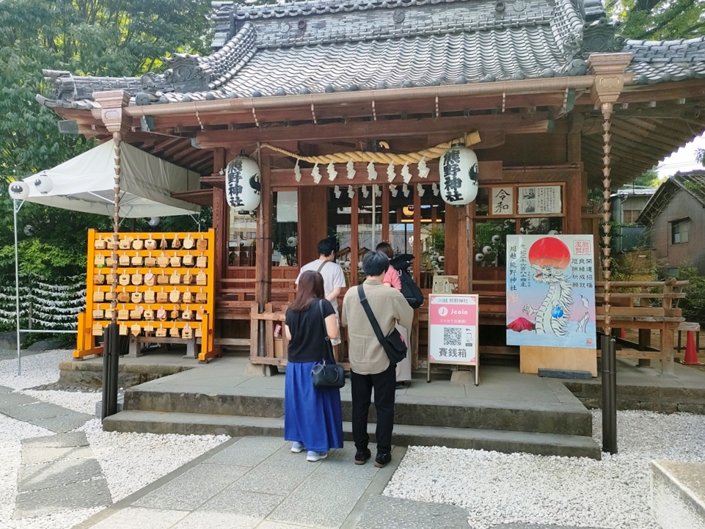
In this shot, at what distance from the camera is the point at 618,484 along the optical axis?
4093mm

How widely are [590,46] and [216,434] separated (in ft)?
21.3

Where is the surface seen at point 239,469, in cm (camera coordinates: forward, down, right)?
(437, 194, -107)

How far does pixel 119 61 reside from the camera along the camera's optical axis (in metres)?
11.6

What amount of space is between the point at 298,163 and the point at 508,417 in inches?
181

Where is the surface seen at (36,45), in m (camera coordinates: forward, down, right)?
(11.25, -5.34, -7.70)

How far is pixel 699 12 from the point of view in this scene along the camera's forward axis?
511 inches

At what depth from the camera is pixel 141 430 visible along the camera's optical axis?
219 inches

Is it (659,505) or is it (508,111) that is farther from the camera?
(508,111)

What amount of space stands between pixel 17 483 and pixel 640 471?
5876 millimetres

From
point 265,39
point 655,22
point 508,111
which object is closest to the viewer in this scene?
point 508,111

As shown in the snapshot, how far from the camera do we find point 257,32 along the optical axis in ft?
34.0

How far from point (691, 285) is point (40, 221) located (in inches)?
765

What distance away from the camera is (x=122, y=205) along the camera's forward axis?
10455mm

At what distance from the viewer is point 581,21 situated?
794 cm

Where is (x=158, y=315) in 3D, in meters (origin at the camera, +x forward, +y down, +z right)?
(8.21, 0.90, -3.46)

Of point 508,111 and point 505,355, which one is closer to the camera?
point 508,111

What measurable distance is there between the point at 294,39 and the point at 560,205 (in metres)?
6.56

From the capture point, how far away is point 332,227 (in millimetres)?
9103

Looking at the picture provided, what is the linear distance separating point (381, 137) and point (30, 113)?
28.8 ft

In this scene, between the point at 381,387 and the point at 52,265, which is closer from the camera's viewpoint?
the point at 381,387

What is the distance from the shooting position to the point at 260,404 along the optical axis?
5588 mm

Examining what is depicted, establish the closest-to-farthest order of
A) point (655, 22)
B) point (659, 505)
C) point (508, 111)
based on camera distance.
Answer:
point (659, 505) < point (508, 111) < point (655, 22)
